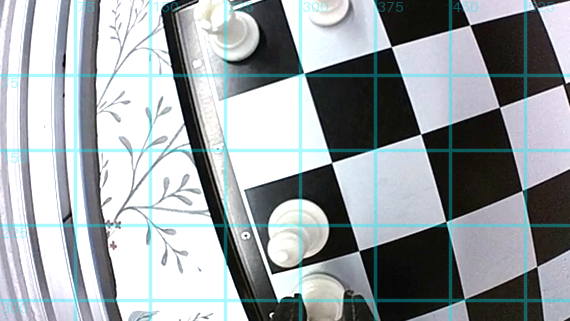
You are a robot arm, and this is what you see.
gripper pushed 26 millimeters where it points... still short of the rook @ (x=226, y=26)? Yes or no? Yes.
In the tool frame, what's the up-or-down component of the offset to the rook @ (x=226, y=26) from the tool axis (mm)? 71 millimeters up.
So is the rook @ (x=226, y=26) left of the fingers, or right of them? Left.
